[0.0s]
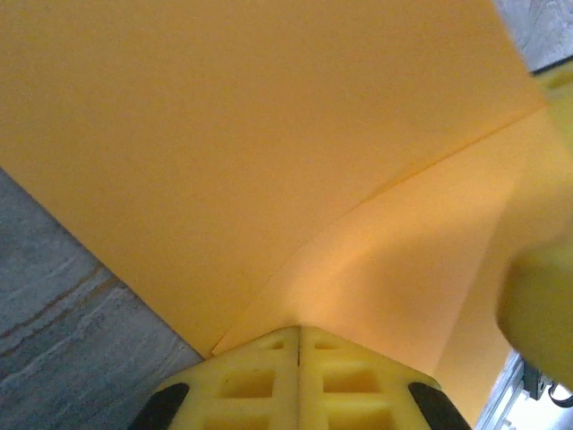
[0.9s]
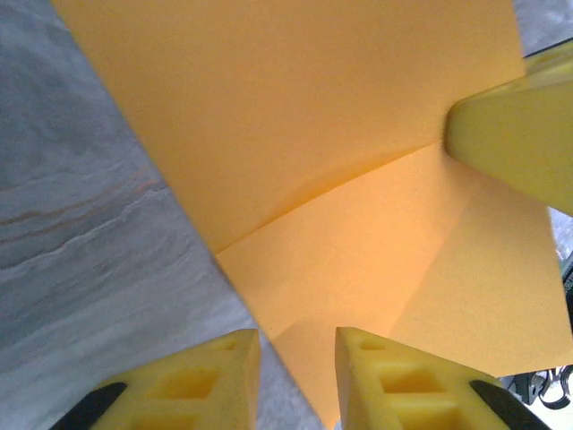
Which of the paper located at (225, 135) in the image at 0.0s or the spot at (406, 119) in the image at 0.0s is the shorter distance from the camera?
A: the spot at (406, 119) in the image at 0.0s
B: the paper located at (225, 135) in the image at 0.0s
B: the paper located at (225, 135) in the image at 0.0s
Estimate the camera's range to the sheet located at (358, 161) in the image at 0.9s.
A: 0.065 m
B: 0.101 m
B: 0.101 m
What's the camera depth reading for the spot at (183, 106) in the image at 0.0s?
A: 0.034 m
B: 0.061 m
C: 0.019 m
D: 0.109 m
B: 0.061 m
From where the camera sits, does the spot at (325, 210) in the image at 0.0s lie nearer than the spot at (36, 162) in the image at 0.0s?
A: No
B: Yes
A: No
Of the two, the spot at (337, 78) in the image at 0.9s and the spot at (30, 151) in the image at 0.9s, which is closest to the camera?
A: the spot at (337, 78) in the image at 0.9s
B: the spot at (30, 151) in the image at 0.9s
B: the spot at (30, 151) in the image at 0.9s
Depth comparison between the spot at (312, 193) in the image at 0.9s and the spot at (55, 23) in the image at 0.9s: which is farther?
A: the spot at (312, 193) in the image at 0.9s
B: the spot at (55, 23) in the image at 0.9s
A: the spot at (312, 193) in the image at 0.9s
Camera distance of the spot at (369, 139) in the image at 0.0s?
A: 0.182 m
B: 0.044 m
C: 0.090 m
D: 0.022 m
C: 0.090 m
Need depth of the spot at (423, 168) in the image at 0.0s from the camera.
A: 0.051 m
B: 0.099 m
B: 0.099 m
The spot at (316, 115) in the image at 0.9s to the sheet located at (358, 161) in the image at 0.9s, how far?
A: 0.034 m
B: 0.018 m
B: 0.018 m
